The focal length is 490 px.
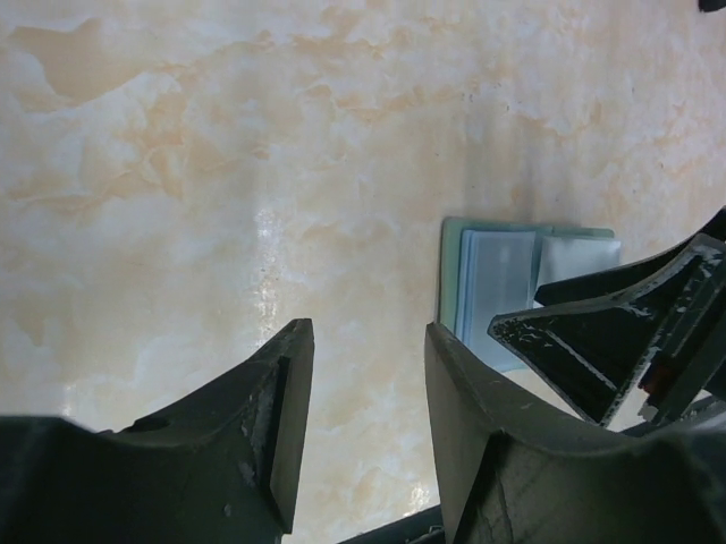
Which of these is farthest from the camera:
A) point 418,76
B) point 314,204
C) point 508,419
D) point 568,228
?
point 568,228

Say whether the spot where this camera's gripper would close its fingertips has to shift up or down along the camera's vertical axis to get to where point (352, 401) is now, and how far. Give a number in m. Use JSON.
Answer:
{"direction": "down", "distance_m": 0.054}

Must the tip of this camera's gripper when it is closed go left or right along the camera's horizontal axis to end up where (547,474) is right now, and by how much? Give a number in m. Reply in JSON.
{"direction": "right", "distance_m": 0.016}

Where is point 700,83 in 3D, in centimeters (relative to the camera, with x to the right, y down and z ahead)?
(32.9, -18.4, 47.0)

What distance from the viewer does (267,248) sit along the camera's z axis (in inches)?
9.33

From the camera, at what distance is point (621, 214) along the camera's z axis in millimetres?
413

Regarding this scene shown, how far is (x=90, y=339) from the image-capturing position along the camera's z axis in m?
0.198

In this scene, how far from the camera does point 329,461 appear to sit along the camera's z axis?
0.271m

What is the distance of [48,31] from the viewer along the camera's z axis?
0.587 ft

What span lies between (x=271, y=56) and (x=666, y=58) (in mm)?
381

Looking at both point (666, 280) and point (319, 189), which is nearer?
point (666, 280)

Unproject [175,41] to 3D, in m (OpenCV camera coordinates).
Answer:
(-0.079, -0.097, 0.204)

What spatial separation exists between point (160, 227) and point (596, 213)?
331 mm

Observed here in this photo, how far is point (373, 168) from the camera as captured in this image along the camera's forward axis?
0.266m

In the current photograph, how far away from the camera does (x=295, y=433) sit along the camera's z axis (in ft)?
0.369

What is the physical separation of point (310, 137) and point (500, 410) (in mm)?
191

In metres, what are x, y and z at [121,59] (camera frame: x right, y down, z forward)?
(-0.096, -0.084, 0.193)

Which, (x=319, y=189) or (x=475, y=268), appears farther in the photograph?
(x=475, y=268)

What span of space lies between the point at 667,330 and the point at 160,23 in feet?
0.842

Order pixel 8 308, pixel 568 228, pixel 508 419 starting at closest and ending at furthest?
pixel 508 419, pixel 8 308, pixel 568 228

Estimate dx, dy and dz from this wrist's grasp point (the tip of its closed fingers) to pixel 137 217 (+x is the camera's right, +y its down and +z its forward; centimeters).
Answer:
(-9.4, -4.2, 5.4)

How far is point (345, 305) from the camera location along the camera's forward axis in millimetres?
266

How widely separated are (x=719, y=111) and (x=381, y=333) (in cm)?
46.6

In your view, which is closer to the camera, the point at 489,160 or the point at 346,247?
the point at 346,247

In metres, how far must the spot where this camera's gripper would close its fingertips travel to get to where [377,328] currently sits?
0.131

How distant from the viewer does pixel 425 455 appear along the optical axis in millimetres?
313

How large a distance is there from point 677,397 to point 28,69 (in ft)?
0.997
